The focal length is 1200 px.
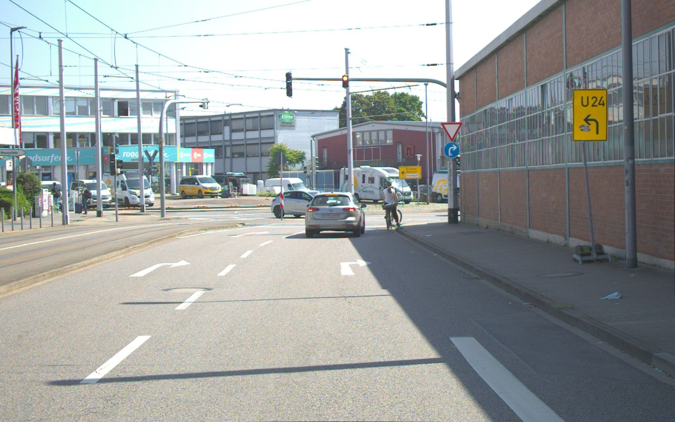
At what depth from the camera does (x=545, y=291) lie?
1675 centimetres

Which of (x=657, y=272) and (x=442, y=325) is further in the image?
(x=657, y=272)

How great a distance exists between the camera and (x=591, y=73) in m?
24.4

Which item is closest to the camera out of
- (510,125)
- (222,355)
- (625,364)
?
(625,364)

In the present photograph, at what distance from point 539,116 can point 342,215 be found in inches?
386

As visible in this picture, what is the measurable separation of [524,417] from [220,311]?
779 cm

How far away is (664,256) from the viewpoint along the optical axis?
63.1 feet

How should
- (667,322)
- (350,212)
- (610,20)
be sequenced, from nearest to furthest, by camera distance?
1. (667,322)
2. (610,20)
3. (350,212)

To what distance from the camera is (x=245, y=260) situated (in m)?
26.1

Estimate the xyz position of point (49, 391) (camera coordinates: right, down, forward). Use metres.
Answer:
(-2.16, 1.38, 9.10)

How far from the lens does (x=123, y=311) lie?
50.6ft

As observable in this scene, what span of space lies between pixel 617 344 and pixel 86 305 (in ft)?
24.9

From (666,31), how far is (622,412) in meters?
11.7

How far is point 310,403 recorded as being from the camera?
8.76 meters

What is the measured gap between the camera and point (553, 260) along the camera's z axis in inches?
885

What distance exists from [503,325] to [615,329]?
5.30 ft

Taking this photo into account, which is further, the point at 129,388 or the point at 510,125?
the point at 510,125

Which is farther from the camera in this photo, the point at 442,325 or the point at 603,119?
the point at 603,119

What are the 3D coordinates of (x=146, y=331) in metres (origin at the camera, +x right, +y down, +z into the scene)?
(-2.09, 1.36, 13.29)

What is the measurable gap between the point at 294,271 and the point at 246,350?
11.1m

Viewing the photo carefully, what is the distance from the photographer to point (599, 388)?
9343mm

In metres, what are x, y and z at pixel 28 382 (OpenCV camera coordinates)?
(-2.47, 1.41, 9.71)

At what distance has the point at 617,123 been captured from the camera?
2066 cm
